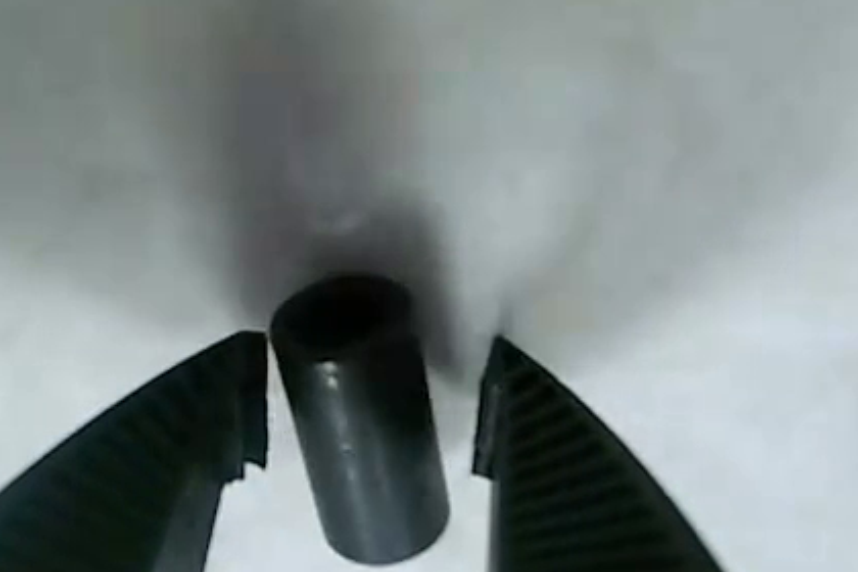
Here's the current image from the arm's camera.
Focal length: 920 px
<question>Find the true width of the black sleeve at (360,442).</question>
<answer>18 mm</answer>
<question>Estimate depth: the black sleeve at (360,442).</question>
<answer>117 mm</answer>
